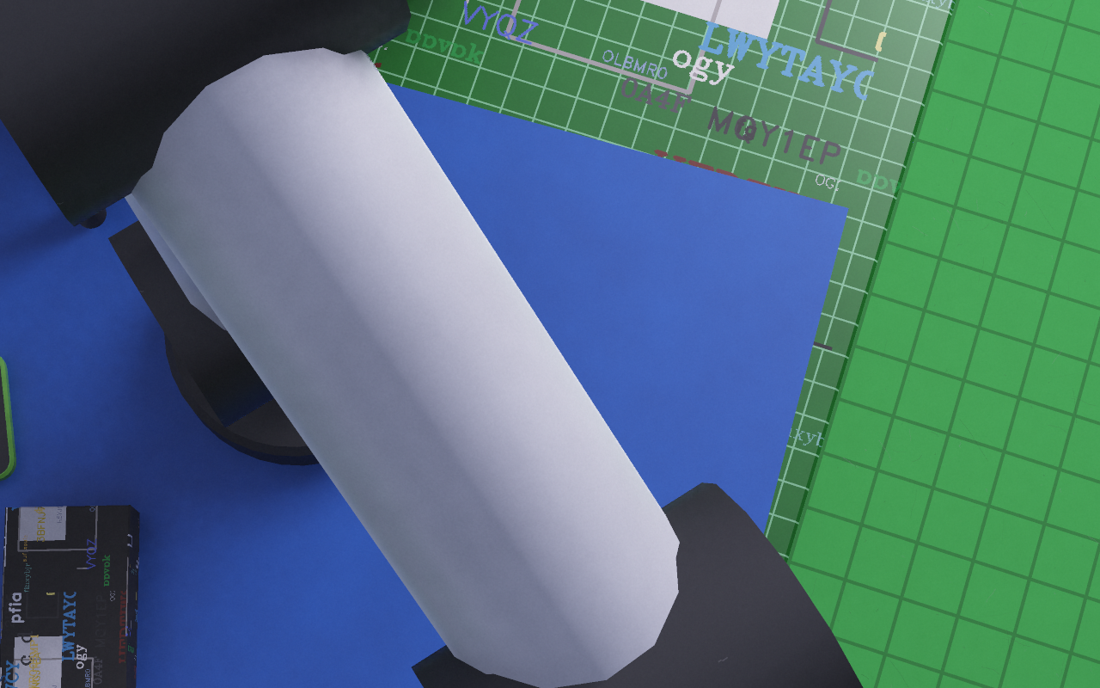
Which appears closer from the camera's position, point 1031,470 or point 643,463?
point 643,463

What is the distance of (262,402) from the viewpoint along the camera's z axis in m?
0.97

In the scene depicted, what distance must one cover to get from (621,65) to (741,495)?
242 mm

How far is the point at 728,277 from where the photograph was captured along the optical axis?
112.7 centimetres

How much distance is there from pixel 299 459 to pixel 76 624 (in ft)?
0.45

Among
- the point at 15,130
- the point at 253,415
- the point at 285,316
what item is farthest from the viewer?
the point at 253,415

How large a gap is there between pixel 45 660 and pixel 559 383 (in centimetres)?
51.3

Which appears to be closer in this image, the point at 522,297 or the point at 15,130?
the point at 15,130

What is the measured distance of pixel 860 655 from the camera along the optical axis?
1.85 metres

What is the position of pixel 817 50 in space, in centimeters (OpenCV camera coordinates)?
(14.5, -15.9, 115.7)

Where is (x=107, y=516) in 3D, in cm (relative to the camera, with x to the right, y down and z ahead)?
(-22.1, 8.6, 106.6)

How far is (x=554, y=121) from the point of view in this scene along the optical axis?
114.7 cm

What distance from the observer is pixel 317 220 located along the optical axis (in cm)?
58.4

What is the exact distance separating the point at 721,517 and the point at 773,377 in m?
0.47

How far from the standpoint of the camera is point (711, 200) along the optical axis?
3.728 ft

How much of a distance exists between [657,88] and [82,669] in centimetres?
42.6

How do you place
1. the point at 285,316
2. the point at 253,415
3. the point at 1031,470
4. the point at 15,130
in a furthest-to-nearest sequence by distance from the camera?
the point at 1031,470 > the point at 253,415 > the point at 285,316 > the point at 15,130

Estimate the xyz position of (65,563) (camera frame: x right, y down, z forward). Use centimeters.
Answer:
(-24.0, 10.9, 106.0)

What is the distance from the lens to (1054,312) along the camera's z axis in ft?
6.31

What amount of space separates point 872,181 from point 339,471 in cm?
58.2

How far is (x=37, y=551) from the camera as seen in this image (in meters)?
1.06

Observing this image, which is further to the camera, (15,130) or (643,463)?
(643,463)

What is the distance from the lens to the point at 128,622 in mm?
1057
